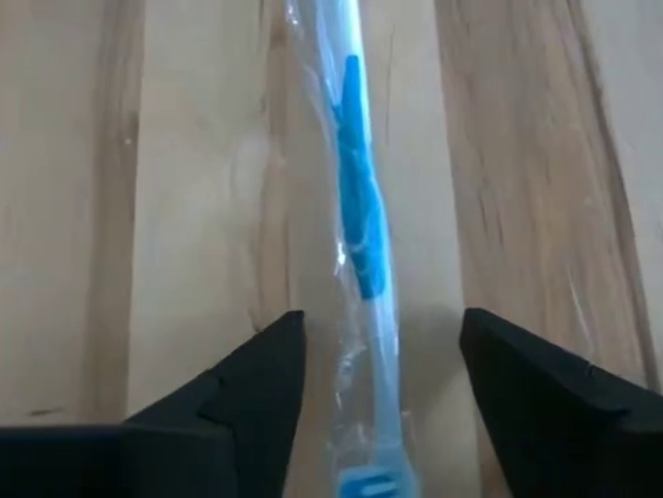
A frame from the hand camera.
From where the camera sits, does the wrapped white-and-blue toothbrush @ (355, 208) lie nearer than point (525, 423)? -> nope
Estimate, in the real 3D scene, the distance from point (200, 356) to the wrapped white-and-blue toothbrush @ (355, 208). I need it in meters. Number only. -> 0.05
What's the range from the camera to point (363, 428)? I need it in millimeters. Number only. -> 102
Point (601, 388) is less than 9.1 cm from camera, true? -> yep
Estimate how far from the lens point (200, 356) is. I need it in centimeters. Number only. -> 11
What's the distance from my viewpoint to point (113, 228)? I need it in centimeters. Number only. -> 12
